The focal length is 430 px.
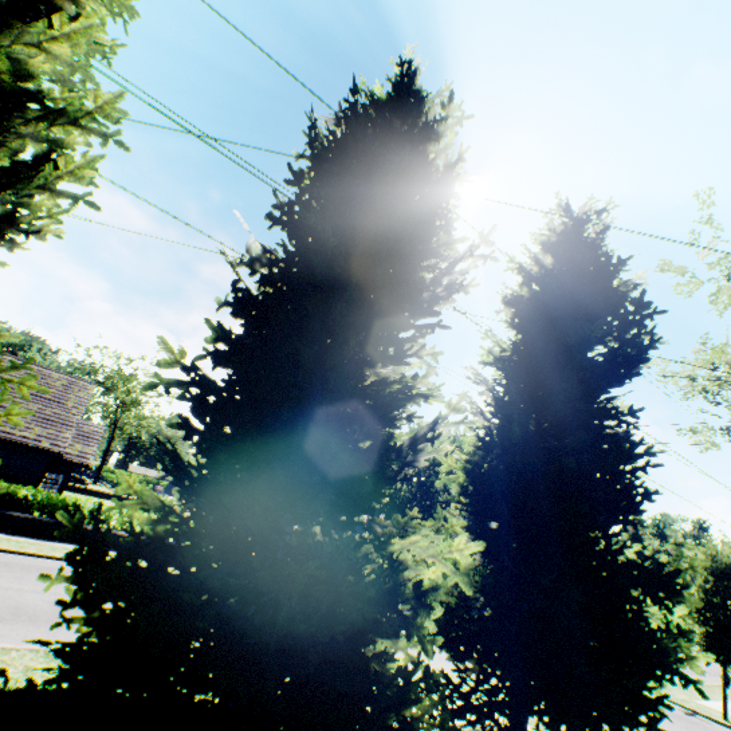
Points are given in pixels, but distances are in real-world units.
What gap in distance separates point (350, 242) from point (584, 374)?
260 inches

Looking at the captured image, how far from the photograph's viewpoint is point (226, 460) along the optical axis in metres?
4.83

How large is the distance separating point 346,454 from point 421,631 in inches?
71.6

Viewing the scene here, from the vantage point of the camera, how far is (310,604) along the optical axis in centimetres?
416

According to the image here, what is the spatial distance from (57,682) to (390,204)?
5.96m

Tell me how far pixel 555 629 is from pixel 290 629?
177 inches

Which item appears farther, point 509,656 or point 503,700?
point 509,656

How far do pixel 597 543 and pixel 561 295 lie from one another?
16.6ft

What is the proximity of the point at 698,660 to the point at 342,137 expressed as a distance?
32.4 feet

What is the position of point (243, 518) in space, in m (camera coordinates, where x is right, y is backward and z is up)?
(-1.44, -5.04, -1.81)

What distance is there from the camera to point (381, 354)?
6.09 m

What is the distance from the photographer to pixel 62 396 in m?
23.9

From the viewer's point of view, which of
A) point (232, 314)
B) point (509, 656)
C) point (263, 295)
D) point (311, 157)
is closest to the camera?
point (232, 314)

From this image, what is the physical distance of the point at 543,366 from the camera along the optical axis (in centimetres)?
884

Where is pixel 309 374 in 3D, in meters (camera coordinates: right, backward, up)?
(-0.71, -5.46, -0.12)

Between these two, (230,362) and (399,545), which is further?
(399,545)

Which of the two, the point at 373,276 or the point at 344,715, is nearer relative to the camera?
the point at 344,715

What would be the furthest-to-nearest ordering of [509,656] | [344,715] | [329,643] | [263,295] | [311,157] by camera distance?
[509,656]
[311,157]
[263,295]
[329,643]
[344,715]

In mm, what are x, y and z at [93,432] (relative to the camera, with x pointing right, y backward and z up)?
(-14648, -23341, -3640)

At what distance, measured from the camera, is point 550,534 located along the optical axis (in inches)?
309

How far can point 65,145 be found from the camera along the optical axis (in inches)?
195

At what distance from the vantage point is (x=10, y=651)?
7285 mm

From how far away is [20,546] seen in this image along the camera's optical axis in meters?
15.0
